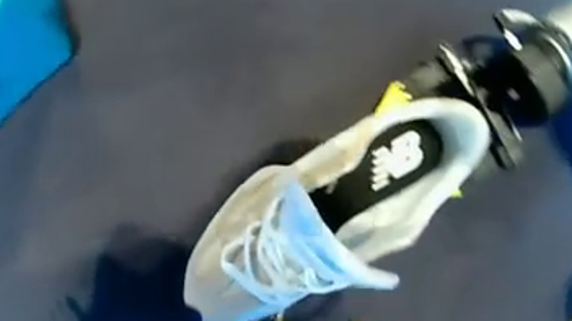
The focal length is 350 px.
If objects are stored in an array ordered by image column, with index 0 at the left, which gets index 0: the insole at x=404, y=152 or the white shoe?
The white shoe

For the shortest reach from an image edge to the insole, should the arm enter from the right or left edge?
Right

